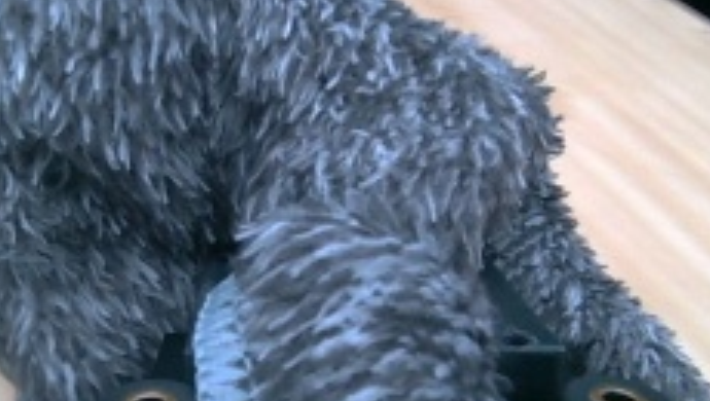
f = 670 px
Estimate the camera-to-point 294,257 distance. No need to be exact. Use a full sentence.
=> The distance from the camera to point 294,257 is 0.08 m.
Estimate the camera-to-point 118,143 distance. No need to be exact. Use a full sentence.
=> The distance from the camera to point 118,143 is 0.09 m.
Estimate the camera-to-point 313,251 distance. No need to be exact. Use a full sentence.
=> The distance from the camera to point 313,251 is 0.08 m.
